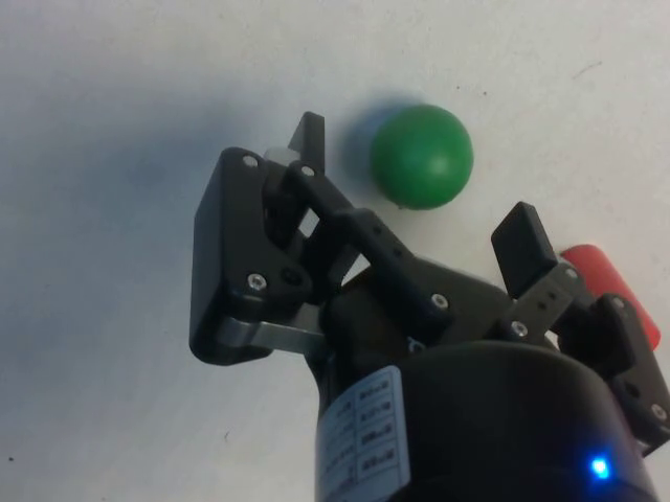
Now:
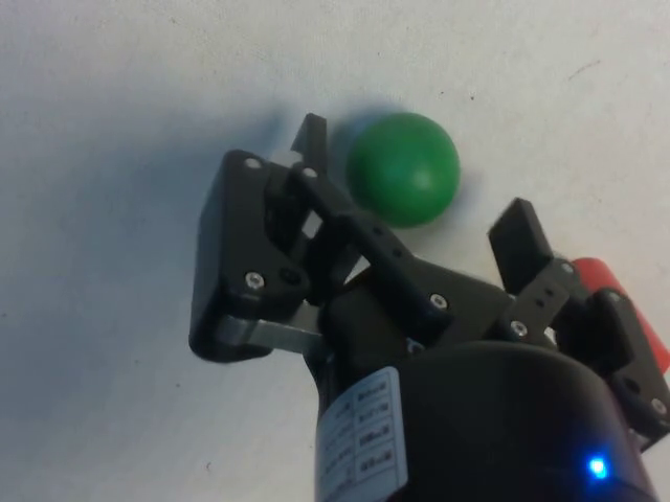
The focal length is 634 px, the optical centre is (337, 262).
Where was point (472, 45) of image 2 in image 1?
[486, 45]
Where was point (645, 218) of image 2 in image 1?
[640, 208]
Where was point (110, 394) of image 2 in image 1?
[141, 361]
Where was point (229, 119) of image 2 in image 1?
[264, 107]
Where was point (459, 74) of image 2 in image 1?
[473, 72]
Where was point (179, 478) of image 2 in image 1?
[199, 444]
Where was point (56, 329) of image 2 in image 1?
[95, 298]
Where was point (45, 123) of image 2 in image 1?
[99, 107]
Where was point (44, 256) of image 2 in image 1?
[90, 229]
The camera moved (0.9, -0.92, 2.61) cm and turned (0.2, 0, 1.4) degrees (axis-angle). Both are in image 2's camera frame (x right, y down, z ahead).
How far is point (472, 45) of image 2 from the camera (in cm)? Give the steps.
Same point in image 1: (486, 45)
Lens distortion: small
With the camera's turn undone = (486, 45) rotated by (-0.2, 0, -1.4) degrees = (481, 44)
Shift in x = 481 - 472 = 9 px, too small to triangulate
Depth ≈ 24.0 cm
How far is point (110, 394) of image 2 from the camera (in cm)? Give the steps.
Same point in image 1: (141, 361)
Lens distortion: small
With the camera's turn undone = (141, 361) rotated by (-0.2, 0, -1.4) degrees = (143, 368)
Shift in x = 143 - 110 = 33 px
Pixels from centre = 143 - 337 = -194 px
Depth = (focal length * move right - pixels from centre * move ahead) / shift = (634 * 0.9 - (-194) * 2.61) / 33 = (570.6 - (-506.34)) / 33 = 1076.94 / 33 = 32.6 cm
